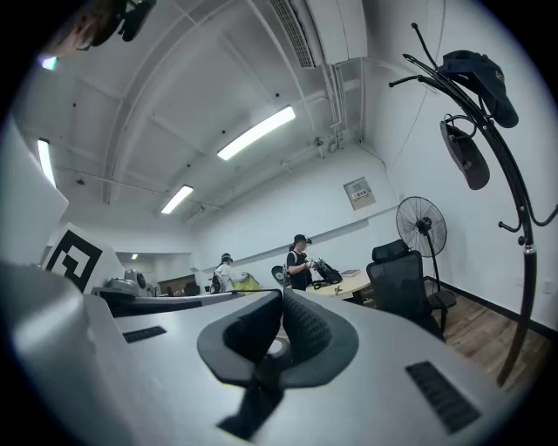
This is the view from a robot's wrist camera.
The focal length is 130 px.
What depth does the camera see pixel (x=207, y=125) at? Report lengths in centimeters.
185.9 cm
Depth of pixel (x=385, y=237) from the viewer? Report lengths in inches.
86.1 in
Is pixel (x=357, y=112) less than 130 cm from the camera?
No
